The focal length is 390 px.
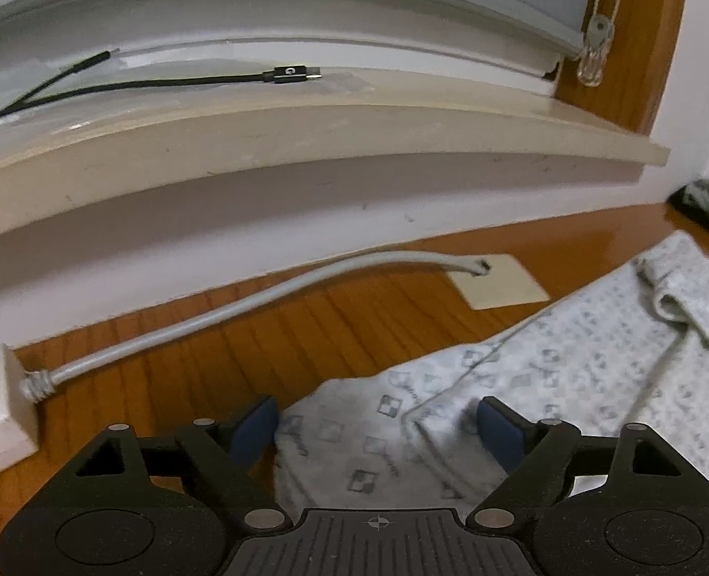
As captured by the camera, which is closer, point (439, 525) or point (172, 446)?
point (439, 525)

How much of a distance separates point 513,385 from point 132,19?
0.30 m

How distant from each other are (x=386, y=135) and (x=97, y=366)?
0.596 feet

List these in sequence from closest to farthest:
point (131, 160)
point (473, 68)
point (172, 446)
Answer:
point (172, 446) < point (131, 160) < point (473, 68)

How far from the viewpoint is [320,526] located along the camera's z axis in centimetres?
6.1

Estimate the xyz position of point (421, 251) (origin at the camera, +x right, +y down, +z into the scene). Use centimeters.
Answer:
(4.5, -2.5, 26.7)

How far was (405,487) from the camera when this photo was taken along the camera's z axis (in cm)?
13.4

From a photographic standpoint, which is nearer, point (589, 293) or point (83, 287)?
point (83, 287)

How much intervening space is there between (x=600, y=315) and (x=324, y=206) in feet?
0.63

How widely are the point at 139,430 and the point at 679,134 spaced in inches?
31.52

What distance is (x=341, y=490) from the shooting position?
0.13m

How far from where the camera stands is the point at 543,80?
0.39m

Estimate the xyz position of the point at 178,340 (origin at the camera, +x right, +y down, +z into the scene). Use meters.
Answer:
(-0.091, 0.026, 0.190)

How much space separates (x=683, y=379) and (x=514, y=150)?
18.2cm

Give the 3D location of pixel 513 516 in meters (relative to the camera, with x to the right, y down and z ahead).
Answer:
(0.029, 0.042, 0.060)

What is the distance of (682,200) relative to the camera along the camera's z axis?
1.836 ft

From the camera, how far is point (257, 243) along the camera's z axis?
0.23m

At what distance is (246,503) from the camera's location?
0.07 metres

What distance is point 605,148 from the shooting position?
0.29m

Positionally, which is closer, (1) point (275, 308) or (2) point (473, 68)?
(1) point (275, 308)

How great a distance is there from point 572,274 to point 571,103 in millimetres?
258

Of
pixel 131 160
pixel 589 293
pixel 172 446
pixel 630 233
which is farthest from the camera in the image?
pixel 630 233

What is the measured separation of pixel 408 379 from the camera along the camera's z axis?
0.18 metres
